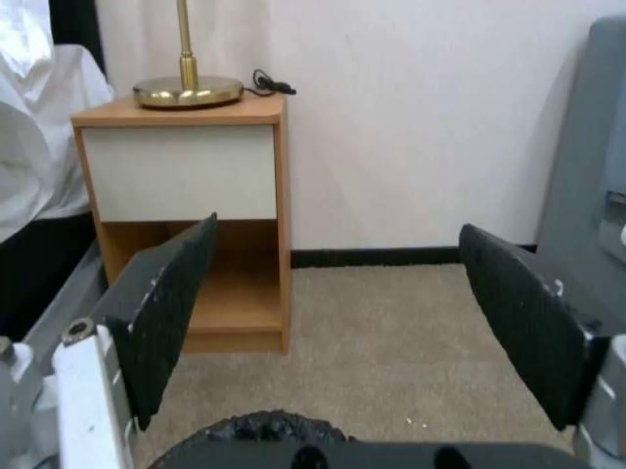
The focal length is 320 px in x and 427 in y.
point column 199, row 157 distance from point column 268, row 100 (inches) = 8
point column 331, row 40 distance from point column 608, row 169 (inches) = 30
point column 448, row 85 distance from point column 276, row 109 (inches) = 22
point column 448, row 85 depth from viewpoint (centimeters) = 91
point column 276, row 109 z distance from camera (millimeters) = 632
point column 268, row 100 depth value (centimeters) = 72
